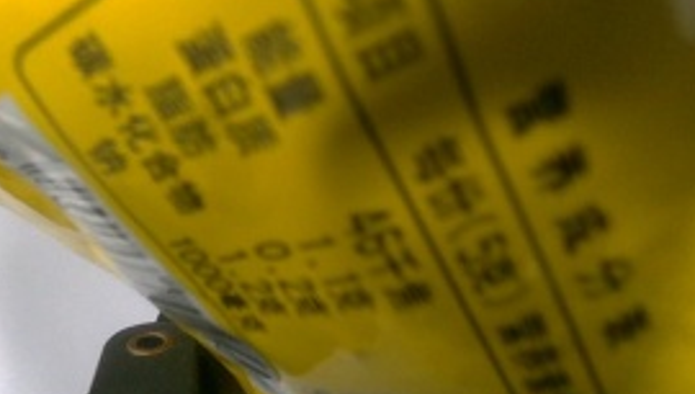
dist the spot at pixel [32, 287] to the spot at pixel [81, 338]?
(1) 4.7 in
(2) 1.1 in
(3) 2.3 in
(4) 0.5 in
2
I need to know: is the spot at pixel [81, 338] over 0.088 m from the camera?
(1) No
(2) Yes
2
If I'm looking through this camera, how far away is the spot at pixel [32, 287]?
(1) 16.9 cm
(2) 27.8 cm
1
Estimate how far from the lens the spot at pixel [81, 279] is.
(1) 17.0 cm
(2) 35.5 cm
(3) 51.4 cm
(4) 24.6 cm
1
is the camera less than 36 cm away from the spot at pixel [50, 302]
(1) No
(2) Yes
2
